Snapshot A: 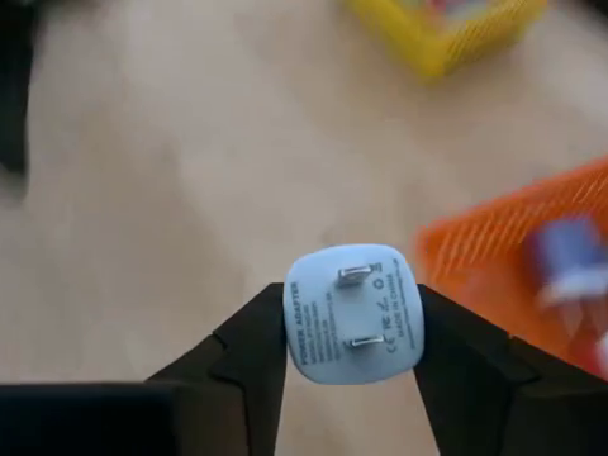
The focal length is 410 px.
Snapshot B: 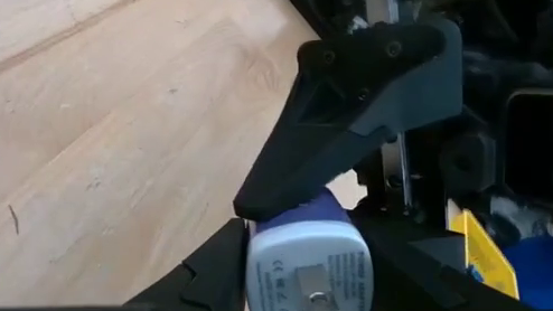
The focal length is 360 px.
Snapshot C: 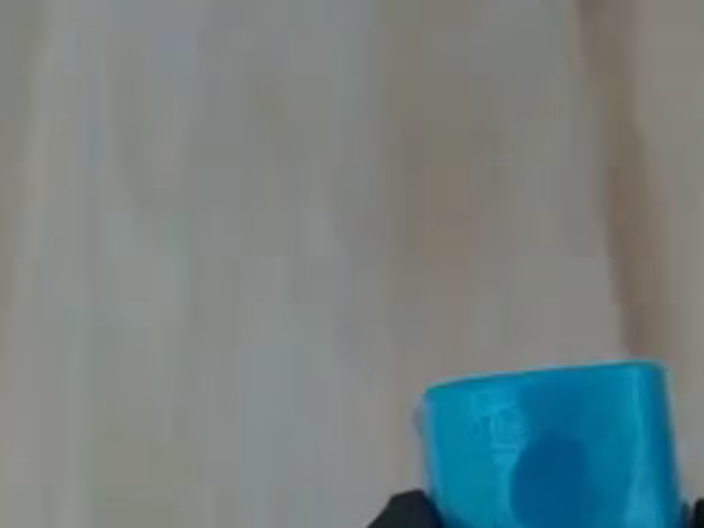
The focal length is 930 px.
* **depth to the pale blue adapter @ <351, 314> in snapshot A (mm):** 89
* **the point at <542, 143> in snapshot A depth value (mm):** 255
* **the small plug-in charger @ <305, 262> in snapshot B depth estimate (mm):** 87
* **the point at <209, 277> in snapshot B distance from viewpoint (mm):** 67
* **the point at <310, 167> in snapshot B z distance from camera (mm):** 115
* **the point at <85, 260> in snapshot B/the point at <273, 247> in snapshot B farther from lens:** point at <85, 260> in snapshot B
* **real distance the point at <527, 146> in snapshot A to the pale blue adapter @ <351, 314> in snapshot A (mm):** 221
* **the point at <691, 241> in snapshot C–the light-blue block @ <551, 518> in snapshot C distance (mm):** 109
